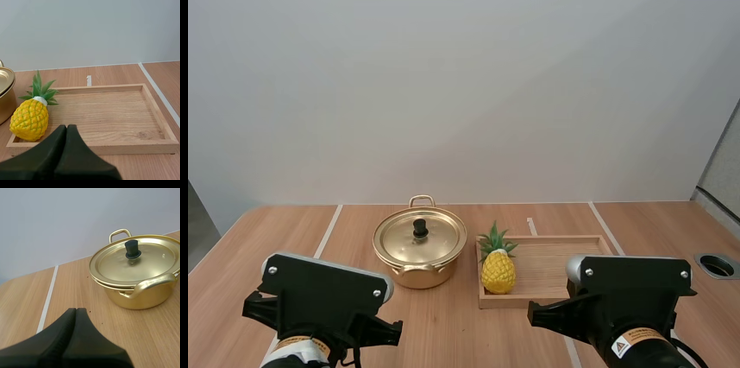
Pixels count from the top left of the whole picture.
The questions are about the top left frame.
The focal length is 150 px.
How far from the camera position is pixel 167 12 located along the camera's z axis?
1.269 feet

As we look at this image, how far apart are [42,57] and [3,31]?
5.05 inches

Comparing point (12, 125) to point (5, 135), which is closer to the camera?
point (12, 125)

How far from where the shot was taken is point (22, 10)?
0.37 meters

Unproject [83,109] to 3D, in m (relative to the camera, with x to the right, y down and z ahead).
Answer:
(-0.015, 0.041, 0.302)

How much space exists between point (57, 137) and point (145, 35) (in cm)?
42.3

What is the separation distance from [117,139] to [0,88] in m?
0.24

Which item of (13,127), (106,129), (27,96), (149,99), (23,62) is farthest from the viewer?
(23,62)

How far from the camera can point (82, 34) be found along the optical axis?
416 mm

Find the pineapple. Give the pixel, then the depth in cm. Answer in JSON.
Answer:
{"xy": [30, 119], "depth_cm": 21.5}

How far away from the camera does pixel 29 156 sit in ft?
0.20

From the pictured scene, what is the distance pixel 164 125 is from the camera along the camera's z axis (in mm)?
241

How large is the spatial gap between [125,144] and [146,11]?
1.131ft

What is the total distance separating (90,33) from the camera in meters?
0.42

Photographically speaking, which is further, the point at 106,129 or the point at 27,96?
the point at 27,96

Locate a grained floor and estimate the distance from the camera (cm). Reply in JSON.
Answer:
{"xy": [113, 116], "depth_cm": 28.1}

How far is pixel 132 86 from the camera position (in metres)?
0.34

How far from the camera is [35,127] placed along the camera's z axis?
0.706 ft

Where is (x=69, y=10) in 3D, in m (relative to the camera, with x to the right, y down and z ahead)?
(-0.054, -0.208, 0.377)
